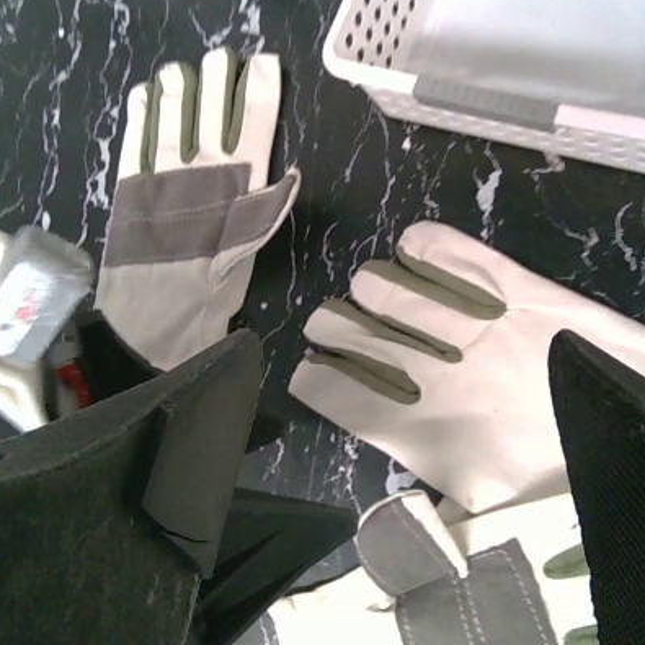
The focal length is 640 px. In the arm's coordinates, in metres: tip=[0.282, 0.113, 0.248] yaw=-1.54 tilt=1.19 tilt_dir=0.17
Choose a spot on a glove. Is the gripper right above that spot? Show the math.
Glove: at (431, 371)
Going straight down, the gripper lands at: (548, 413)
Offset right in the picture ≈ -0.065 m
Offset up in the picture ≈ 0.025 m
Picture right, in the arm's axes = (cos(yaw), sin(yaw)) = (cos(-1.54), sin(-1.54)) = (0.031, -1.000)
Picture up, in the arm's axes = (-sin(yaw), cos(yaw)) = (1.000, 0.031)
Move = offset right * picture right + offset up * picture up = -0.065 * (0.031, -1.000) + 0.025 * (1.000, 0.031) = (0.023, 0.066) m
Target = tip + move = (0.282, 0.113) + (0.023, 0.066) = (0.305, 0.179) m
Distance to move = sqrt(0.023^2 + 0.066^2) = 0.070 m
Lined up (within 0.02 m)? 0.070 >= 0.02, so no
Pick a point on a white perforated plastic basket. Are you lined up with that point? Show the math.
White perforated plastic basket: at (542, 4)
Going straight down, the gripper lands at: (548, 413)
Offset right in the picture ≈ 0.013 m
Offset up in the picture ≈ 0.266 m
Picture right, in the arm's axes = (cos(yaw), sin(yaw)) = (cos(-1.54), sin(-1.54)) = (0.031, -1.000)
Picture up, in the arm's axes = (-sin(yaw), cos(yaw)) = (1.000, 0.031)
Move = offset right * picture right + offset up * picture up = 0.013 * (0.031, -1.000) + 0.266 * (1.000, 0.031) = (0.266, -0.005) m
Target = tip + move = (0.282, 0.113) + (0.266, -0.005) = (0.548, 0.108) m
Distance to move = sqrt(0.266^2 + (-0.005)^2) = 0.266 m
Lined up (within 0.02 m)? 0.266 >= 0.02, so no
